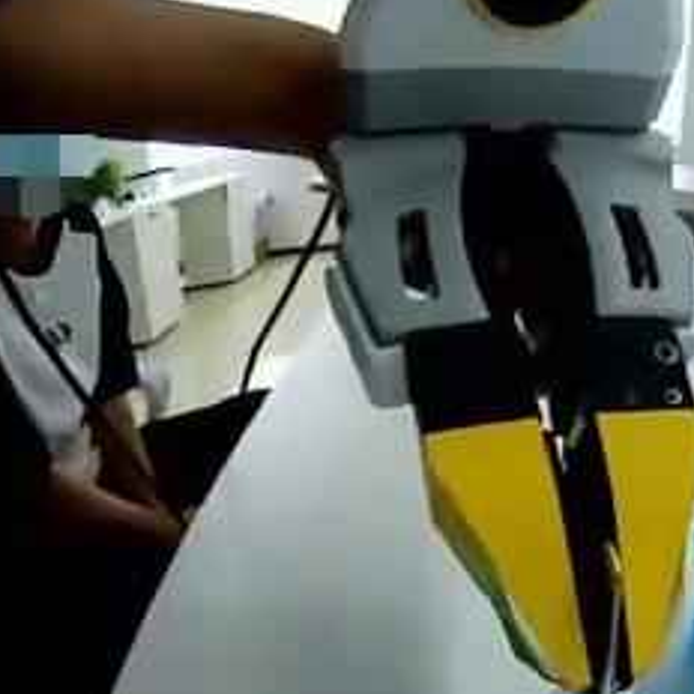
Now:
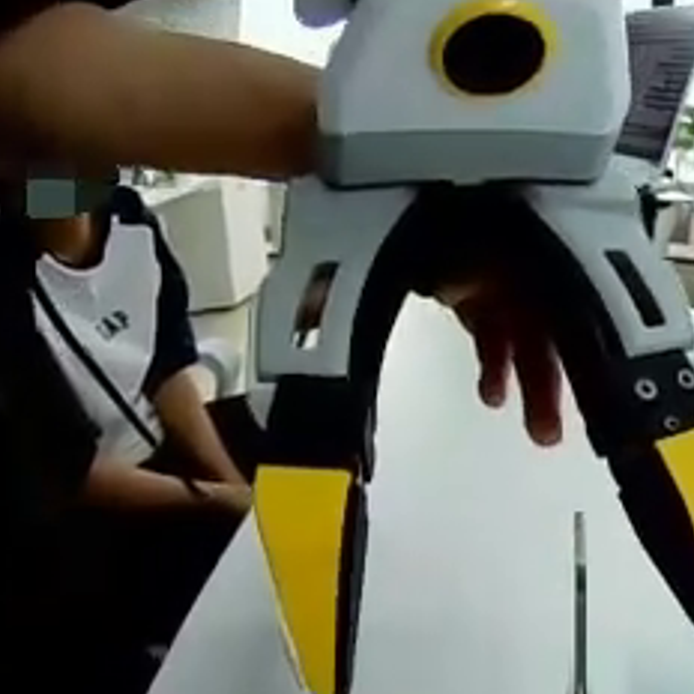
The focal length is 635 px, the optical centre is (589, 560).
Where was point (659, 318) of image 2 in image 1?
moved
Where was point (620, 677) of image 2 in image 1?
hidden
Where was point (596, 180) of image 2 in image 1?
moved
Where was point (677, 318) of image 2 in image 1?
moved
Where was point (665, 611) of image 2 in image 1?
hidden
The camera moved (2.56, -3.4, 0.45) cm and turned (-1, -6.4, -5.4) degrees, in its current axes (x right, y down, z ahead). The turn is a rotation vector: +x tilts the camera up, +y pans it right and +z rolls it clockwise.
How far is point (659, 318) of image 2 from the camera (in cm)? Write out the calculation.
In image 1: it moved, so can't triangulate
Depth ~ 15.0 cm
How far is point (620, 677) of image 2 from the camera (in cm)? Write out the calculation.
In image 1: hidden, so can't triangulate
Depth ~ 26.3 cm
